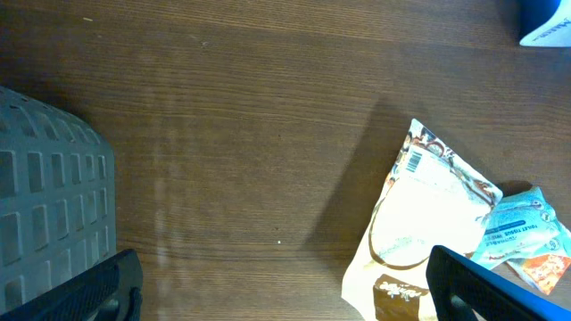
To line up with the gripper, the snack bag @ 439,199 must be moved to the left in this image.
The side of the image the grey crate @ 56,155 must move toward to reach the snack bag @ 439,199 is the right.
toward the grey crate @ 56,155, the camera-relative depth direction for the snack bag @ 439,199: closer
